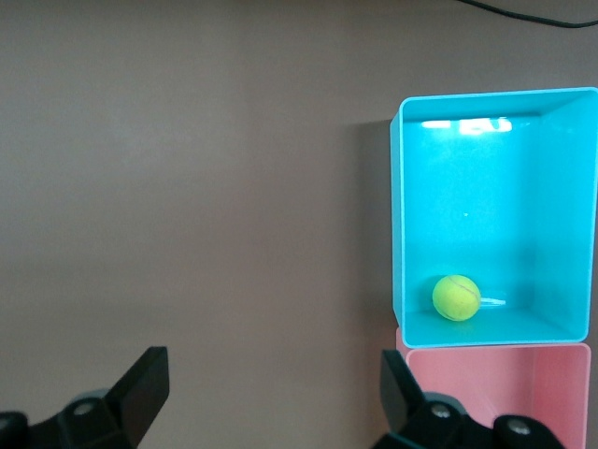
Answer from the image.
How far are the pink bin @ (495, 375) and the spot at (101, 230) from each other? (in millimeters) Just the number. 675
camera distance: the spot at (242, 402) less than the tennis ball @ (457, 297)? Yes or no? No.
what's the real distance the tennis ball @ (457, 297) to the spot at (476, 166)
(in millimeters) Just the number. 197
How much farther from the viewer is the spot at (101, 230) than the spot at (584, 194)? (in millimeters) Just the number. 113
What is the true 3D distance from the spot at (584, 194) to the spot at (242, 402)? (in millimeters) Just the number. 589
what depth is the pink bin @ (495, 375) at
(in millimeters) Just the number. 583
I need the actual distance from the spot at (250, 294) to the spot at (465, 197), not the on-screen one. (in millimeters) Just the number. 365
